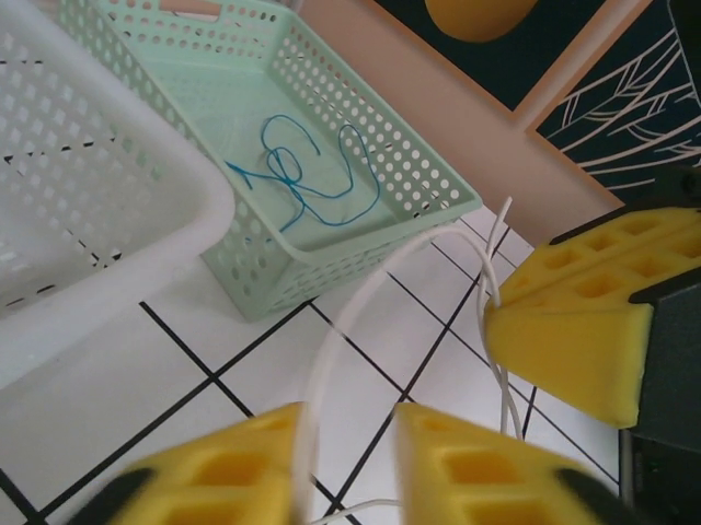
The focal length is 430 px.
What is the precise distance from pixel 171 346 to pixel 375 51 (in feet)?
1.969

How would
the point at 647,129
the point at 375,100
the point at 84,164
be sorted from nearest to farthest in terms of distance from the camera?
the point at 84,164 → the point at 375,100 → the point at 647,129

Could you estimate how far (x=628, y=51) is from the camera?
0.533 m

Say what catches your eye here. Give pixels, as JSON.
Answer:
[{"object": "green basket", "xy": [362, 235]}]

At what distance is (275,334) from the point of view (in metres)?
0.297

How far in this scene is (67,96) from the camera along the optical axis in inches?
8.58

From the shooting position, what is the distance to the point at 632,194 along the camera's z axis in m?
0.587

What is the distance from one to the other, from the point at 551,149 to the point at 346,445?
53.2 centimetres

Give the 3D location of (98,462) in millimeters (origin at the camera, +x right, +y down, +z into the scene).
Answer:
(-116, 92, 199)

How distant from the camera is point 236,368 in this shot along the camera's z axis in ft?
0.873

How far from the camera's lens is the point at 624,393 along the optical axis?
0.330 ft

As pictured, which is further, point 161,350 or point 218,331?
point 218,331

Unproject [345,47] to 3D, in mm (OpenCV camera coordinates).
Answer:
(-5, -358, 709)

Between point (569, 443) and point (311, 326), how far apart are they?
25.4 cm

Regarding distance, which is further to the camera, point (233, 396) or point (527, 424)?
point (527, 424)

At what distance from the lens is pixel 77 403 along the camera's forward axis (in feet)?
0.692

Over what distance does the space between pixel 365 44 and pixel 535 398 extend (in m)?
0.580

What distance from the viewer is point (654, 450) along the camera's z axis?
1.289 ft
